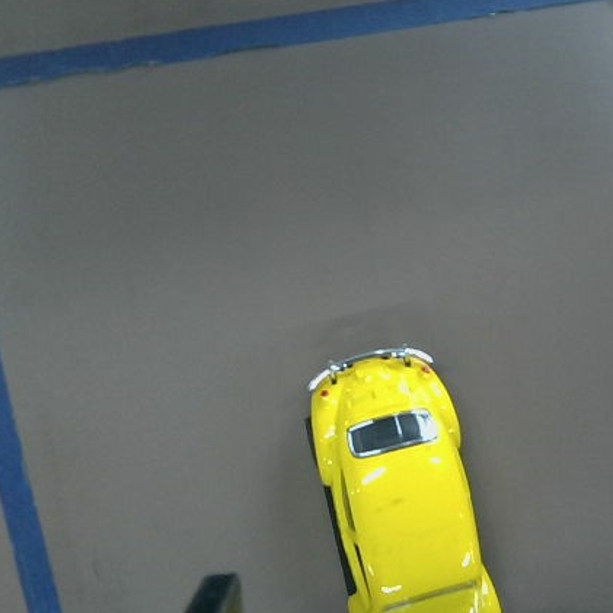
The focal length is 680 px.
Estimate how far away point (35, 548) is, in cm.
21.6
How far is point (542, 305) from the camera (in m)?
0.238
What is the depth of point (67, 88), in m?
0.215
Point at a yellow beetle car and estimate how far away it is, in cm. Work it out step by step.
Position in the image: (382, 424)
Opposite edges: (335, 533), (470, 502)
Size in the image = sqrt((470 - 335)**2 + (533 - 502)**2) = 139 px
Physical size ~ 4.3 cm
Depth = focal length * physical size / size in the image = 680 * 4.3 / 139 = 21.0 cm
